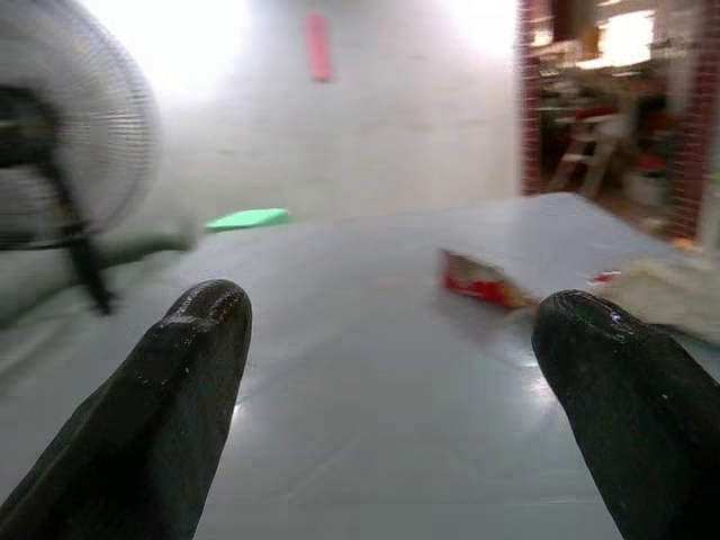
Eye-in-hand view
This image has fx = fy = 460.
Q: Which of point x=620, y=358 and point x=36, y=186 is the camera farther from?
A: point x=36, y=186
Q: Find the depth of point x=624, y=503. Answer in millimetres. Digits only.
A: 73
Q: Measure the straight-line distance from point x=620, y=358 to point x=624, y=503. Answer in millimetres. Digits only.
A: 23
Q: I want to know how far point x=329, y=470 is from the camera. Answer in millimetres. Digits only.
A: 310
